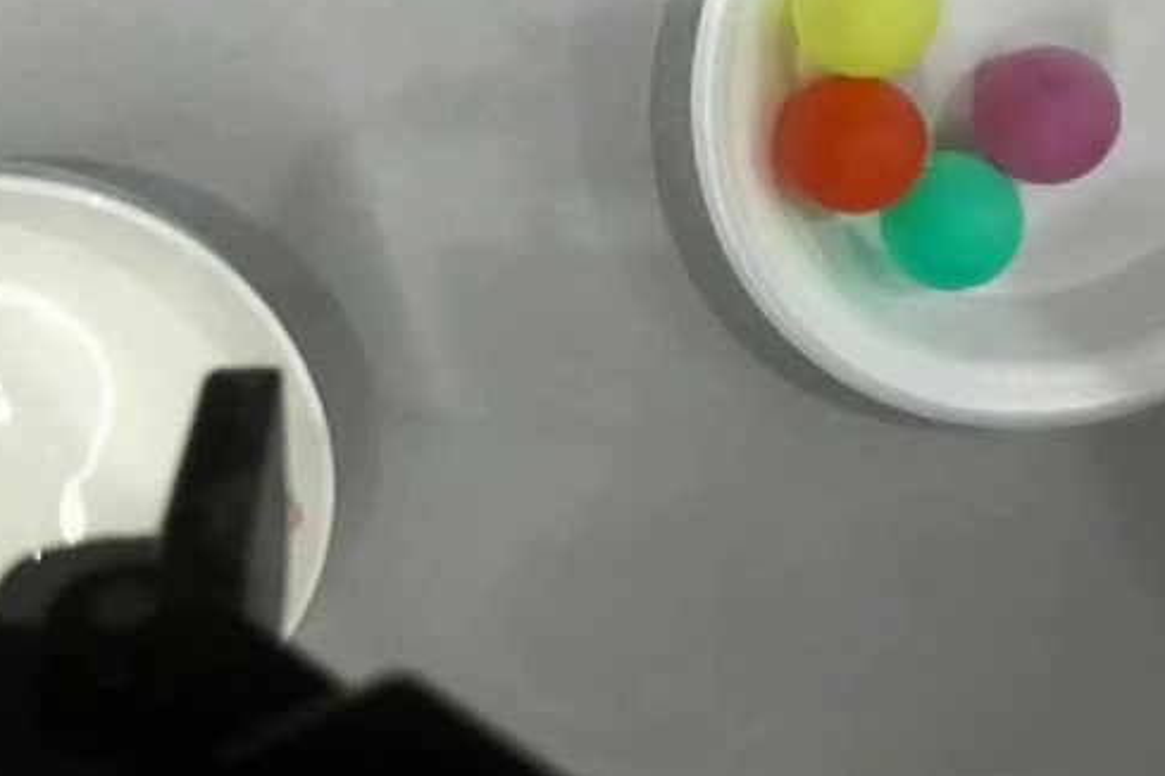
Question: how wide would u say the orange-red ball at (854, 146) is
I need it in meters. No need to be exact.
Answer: 0.04m

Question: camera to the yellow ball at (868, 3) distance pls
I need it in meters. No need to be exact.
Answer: 0.46m

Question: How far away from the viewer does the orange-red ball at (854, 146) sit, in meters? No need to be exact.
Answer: 0.46m

